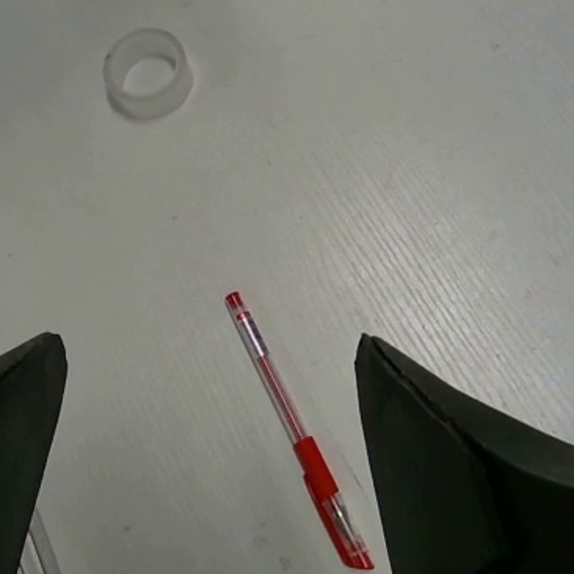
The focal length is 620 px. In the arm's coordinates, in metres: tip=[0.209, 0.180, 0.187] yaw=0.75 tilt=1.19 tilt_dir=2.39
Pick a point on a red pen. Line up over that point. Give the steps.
Red pen: pixel (320, 483)
Going straight down, the gripper lands at: (275, 415)
Offset right in the image ≈ 0.022 m
Offset up in the image ≈ -0.034 m
Image right, in the arm's axes = (cos(yaw), sin(yaw)) = (cos(0.75), sin(0.75)) = (0.732, 0.682)
Image up, in the arm's axes = (-sin(yaw), cos(yaw)) = (-0.682, 0.732)
Move = offset right × image right + offset up × image up = 0.022 × (0.732, 0.682) + (-0.034) × (-0.682, 0.732) = (0.039, -0.010) m
Goal = tip + move = (0.209, 0.180) + (0.039, -0.010) = (0.248, 0.170) m
Distance to move = √(0.039² + (-0.010)²) = 0.040 m
Already lined up (within 0.02 m)? 0.040 ≥ 0.02, so no
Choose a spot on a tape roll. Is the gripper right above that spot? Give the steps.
Tape roll: pixel (143, 44)
Going straight down, the gripper lands at: (275, 415)
Offset right in the image ≈ -0.079 m
Offset up in the image ≈ 0.222 m
Image right, in the arm's axes = (cos(yaw), sin(yaw)) = (cos(0.75), sin(0.75)) = (0.732, 0.682)
Image up, in the arm's axes = (-sin(yaw), cos(yaw)) = (-0.682, 0.732)
Move = offset right × image right + offset up × image up = -0.079 × (0.732, 0.682) + 0.222 × (-0.682, 0.732) = (-0.209, 0.109) m
Goal = tip + move = (0.209, 0.180) + (-0.209, 0.109) = (0.000, 0.289) m
Distance to move = √((-0.209)² + 0.109²) = 0.236 m
Lined up (within 0.02 m)? 0.236 ≥ 0.02, so no
